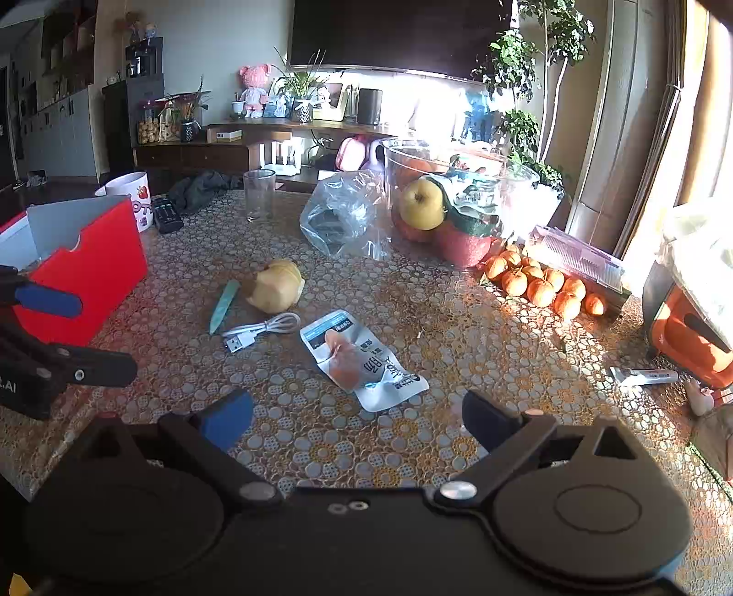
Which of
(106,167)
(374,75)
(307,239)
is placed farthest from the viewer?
(106,167)

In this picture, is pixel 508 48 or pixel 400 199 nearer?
pixel 400 199

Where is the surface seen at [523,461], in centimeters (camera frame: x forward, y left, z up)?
(6.5, -3.7, -3.3)

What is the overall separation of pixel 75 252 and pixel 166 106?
2.342 meters

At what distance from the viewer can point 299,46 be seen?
1499 millimetres

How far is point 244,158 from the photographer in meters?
1.747

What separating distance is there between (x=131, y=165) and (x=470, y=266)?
8.903 ft

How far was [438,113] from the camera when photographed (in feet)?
5.142

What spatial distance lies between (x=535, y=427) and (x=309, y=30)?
213.5 centimetres

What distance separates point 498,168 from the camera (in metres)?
0.475

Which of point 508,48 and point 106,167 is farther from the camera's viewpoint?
point 106,167

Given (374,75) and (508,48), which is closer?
(508,48)

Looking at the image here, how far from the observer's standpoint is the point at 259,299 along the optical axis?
12.65 inches

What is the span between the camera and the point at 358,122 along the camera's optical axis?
1672 millimetres

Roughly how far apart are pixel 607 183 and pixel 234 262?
1.500 metres

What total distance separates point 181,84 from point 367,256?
8.323 ft

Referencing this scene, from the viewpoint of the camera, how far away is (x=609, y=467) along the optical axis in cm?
5.4

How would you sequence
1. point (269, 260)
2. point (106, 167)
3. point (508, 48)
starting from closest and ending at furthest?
point (269, 260) < point (508, 48) < point (106, 167)

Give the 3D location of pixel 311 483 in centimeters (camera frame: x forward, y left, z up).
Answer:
(21.0, 3.3, -11.6)

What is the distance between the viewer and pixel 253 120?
175.4cm

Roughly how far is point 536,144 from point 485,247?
52.37 inches

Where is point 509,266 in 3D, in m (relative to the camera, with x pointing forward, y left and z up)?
(0.436, -0.206, 0.064)

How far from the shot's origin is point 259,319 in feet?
1.109
